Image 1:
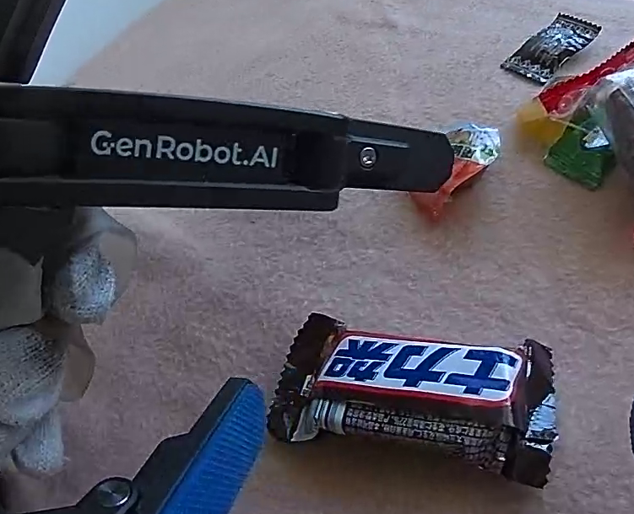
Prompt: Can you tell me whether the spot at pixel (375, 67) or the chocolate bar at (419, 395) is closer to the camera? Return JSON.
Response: {"estimate": "chocolate bar at (419, 395)"}

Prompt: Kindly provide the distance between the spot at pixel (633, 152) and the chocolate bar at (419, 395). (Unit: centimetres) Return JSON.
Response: {"estimate_cm": 10.5}

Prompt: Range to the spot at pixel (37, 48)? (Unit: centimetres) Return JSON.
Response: {"estimate_cm": 9.0}

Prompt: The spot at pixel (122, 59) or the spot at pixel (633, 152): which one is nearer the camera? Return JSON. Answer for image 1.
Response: {"estimate": "spot at pixel (633, 152)"}

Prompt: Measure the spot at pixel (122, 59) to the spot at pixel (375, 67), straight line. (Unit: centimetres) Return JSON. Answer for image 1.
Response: {"estimate_cm": 25.4}

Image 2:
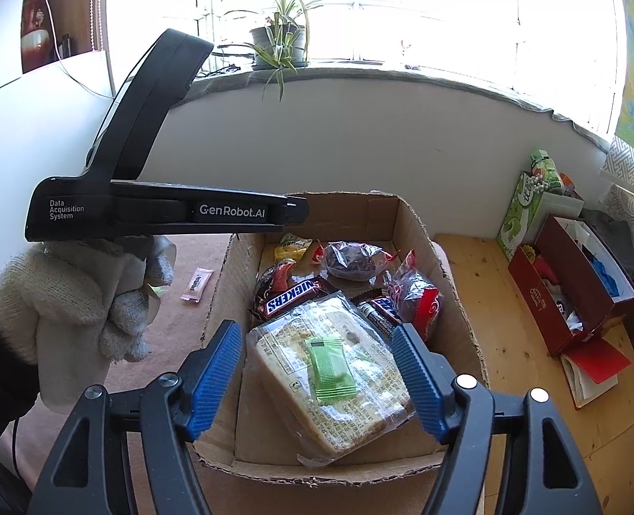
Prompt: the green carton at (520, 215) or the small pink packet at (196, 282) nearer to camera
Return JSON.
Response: {"estimate": "small pink packet"}

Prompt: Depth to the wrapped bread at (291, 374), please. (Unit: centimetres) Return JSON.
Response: {"estimate_cm": 16.3}

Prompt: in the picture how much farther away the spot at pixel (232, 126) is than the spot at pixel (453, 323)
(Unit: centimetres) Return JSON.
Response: {"estimate_cm": 43.8}

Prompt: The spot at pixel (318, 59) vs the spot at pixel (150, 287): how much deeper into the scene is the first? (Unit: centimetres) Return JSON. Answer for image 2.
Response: {"estimate_cm": 92.5}

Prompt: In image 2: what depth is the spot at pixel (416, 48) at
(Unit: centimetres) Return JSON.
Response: {"estimate_cm": 95.3}

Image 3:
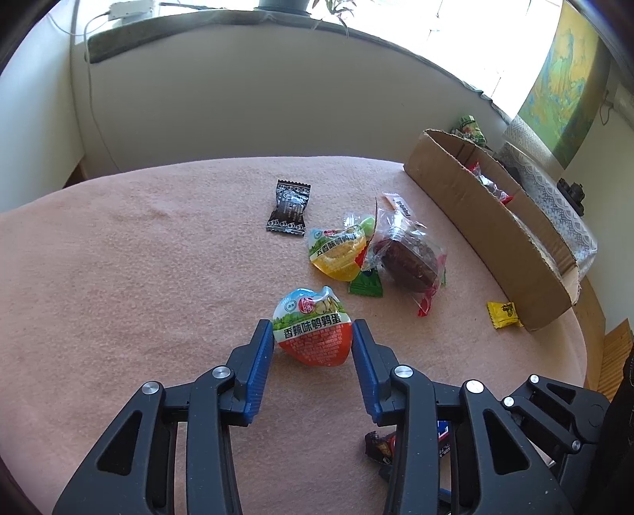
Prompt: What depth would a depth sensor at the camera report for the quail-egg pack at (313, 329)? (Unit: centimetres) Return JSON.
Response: {"estimate_cm": 11.5}

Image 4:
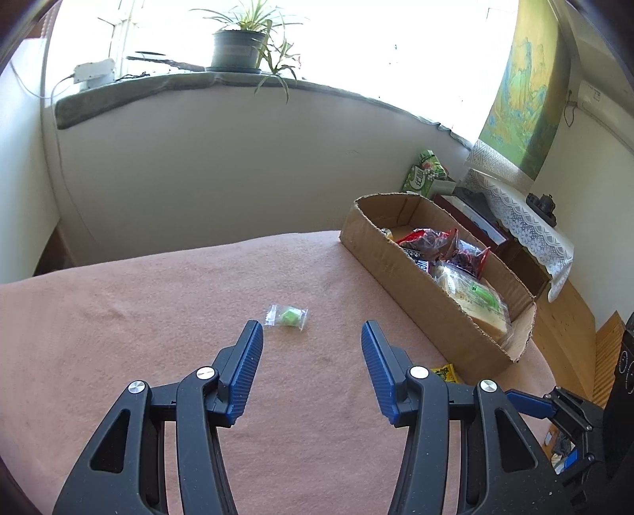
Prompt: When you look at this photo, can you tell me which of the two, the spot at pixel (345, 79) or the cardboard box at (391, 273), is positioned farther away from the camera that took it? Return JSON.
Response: {"estimate": "spot at pixel (345, 79)"}

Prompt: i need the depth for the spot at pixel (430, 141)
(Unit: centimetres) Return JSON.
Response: {"estimate_cm": 78.4}

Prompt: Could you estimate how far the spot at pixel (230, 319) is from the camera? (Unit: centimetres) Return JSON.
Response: {"estimate_cm": 20.6}

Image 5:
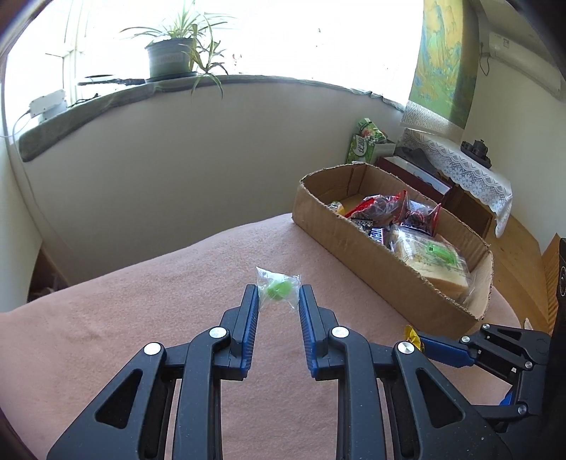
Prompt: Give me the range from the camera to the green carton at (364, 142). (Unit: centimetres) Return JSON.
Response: {"estimate_cm": 76.2}

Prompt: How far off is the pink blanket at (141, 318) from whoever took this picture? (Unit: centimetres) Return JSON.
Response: {"estimate_cm": 16.9}

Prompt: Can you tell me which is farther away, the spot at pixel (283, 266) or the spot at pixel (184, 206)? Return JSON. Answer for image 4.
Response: {"estimate": "spot at pixel (184, 206)"}

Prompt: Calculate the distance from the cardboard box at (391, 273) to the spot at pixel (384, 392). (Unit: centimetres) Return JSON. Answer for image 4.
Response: {"estimate_cm": 19.1}

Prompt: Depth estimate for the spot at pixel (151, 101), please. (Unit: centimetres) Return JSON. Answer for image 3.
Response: {"estimate_cm": 37.3}

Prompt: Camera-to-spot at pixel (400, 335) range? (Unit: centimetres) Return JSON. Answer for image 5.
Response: {"estimate_cm": 17.8}

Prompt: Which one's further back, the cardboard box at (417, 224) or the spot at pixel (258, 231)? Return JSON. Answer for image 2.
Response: {"estimate": "cardboard box at (417, 224)"}

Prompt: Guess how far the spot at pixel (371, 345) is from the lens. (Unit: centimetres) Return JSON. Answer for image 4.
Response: {"estimate_cm": 10.0}

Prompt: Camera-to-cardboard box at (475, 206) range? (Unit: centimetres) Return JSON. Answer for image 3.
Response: {"estimate_cm": 20.2}

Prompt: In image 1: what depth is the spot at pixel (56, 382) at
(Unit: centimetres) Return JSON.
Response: {"estimate_cm": 12.9}

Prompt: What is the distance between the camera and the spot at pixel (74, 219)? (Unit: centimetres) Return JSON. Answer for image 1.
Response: {"estimate_cm": 12.5}

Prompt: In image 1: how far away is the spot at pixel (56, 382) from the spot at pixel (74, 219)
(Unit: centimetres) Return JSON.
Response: {"estimate_cm": 4.5}

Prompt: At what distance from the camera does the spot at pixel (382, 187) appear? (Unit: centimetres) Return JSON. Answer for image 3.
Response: {"estimate_cm": 24.3}

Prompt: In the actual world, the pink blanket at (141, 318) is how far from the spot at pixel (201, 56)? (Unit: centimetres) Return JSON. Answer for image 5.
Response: {"estimate_cm": 44.5}

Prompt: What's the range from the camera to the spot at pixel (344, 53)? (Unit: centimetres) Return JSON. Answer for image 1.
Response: {"estimate_cm": 28.6}

